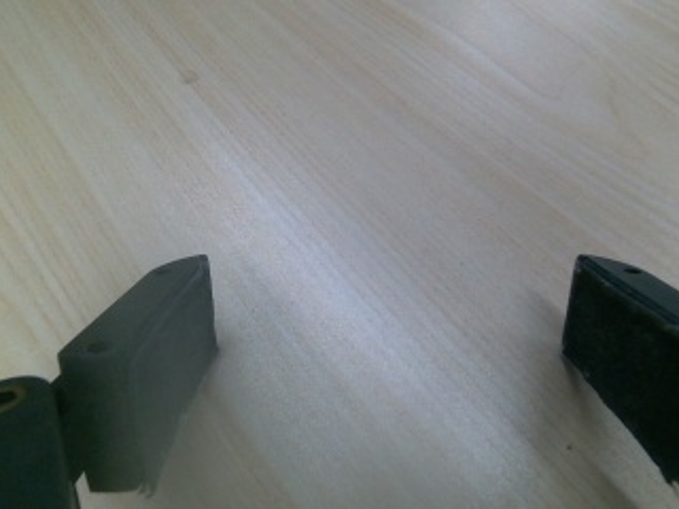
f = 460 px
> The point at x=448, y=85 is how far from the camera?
about 14.4 cm
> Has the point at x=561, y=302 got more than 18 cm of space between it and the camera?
no
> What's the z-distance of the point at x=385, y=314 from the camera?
about 10.7 cm
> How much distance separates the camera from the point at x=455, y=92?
about 14.2 cm
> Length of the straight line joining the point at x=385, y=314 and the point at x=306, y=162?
about 5.0 cm
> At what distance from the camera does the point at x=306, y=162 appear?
about 13.0 cm
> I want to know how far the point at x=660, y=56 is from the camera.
about 14.9 cm
